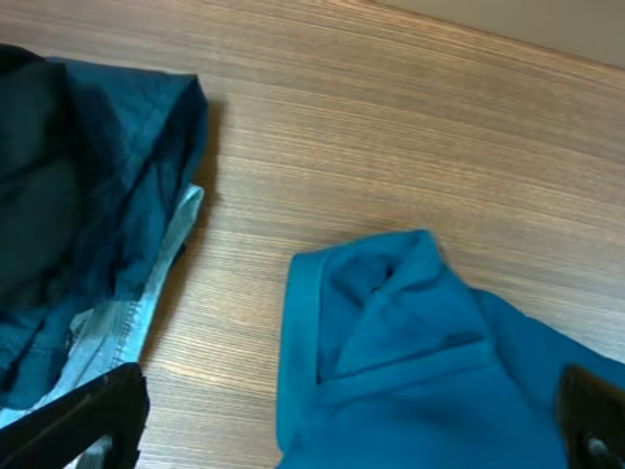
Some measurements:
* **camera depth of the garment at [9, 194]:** 252 mm.
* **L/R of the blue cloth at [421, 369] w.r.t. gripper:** Right.
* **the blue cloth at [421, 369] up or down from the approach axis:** Down.
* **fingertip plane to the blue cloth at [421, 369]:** 204 mm.
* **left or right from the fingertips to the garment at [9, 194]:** Left.
